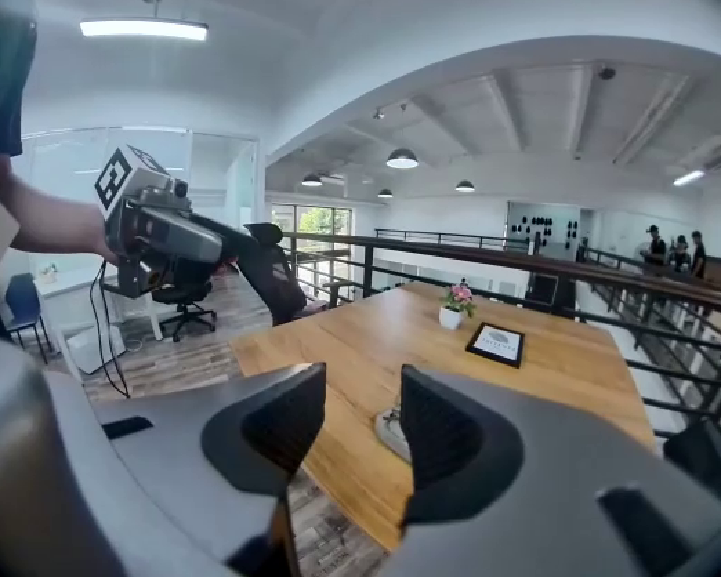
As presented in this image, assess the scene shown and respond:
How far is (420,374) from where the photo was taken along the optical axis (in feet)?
0.280

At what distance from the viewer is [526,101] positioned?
2.240m

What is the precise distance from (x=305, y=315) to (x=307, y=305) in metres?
0.182

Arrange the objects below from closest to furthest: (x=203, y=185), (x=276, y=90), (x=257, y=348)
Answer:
(x=257, y=348)
(x=276, y=90)
(x=203, y=185)

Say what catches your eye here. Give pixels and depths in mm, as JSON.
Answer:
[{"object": "case", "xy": [391, 435], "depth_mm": 292}]

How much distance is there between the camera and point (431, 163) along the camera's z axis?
205.86 inches

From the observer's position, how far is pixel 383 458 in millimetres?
272

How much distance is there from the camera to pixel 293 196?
5.165 metres

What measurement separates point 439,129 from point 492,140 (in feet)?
4.964

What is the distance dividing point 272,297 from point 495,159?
6166 millimetres

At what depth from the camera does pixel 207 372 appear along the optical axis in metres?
1.404

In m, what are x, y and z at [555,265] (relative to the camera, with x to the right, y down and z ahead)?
(0.887, -0.081, 0.736)

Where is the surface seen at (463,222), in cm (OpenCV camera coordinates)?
(298.4, -185.3, 546.2)

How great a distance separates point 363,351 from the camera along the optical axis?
1.797 ft

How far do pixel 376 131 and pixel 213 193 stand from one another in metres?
3.613

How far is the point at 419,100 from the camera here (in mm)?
2764

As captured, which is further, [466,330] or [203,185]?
[203,185]

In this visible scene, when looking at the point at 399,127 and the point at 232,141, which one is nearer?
the point at 232,141
